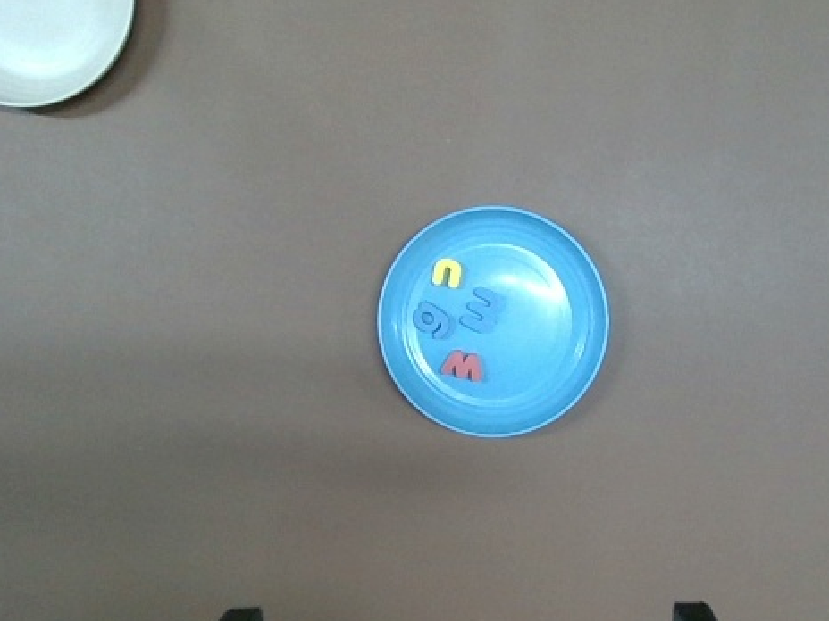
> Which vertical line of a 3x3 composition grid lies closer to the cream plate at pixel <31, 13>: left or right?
left
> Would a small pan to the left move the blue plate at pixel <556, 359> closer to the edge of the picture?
yes
